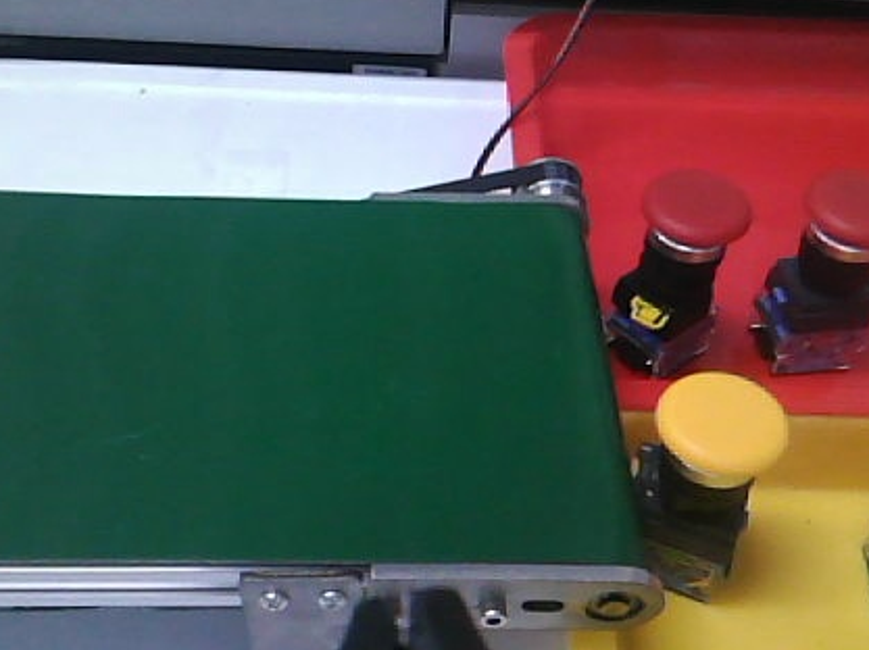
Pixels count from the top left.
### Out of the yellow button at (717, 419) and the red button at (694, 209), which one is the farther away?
The red button lies farther out.

